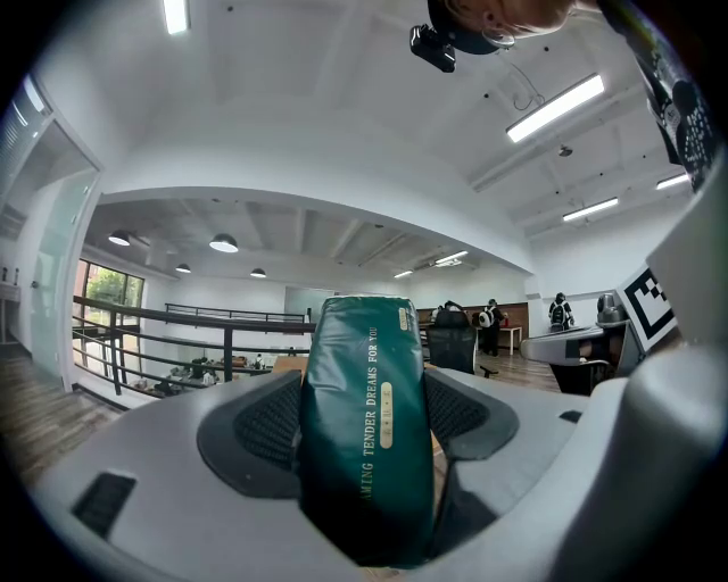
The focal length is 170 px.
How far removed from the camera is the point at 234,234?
4.71 metres

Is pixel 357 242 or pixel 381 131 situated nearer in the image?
pixel 381 131

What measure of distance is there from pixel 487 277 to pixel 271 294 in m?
7.60

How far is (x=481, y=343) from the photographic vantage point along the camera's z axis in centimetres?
487.7

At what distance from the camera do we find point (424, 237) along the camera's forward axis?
84.28 inches

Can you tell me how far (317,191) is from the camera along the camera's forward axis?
1.49 meters

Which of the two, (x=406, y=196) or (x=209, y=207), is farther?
(x=209, y=207)

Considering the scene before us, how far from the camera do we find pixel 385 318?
10.1 centimetres

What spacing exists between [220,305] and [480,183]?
8.28m

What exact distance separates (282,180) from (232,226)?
4.37 m

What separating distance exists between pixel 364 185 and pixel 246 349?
1.96m

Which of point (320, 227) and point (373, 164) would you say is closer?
point (373, 164)

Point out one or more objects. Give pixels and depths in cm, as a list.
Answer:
- packet [364,421]: 6.8 cm

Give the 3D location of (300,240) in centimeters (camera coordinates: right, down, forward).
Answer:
(-207.4, -165.9, 547.7)

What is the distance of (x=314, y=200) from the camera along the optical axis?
148.7 centimetres

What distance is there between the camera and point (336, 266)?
22.904ft

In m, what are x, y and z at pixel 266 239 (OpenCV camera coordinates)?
(-3.224, -1.699, 5.230)

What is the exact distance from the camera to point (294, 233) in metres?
5.07
